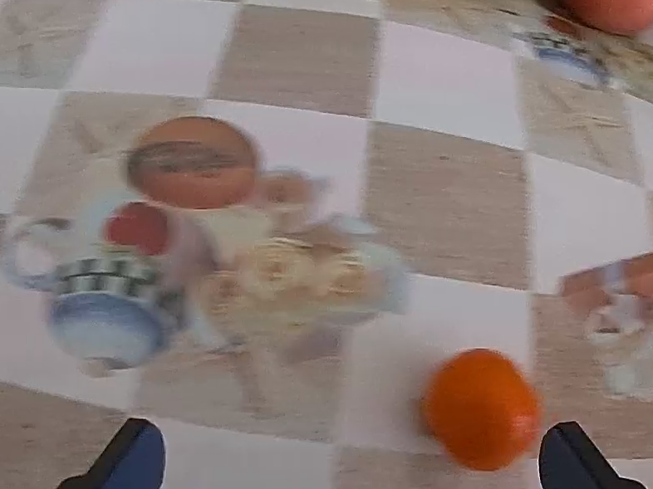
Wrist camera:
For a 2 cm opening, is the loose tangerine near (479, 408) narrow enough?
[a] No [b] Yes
[a] No
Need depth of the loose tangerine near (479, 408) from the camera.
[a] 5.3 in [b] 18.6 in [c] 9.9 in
[a] 5.3 in
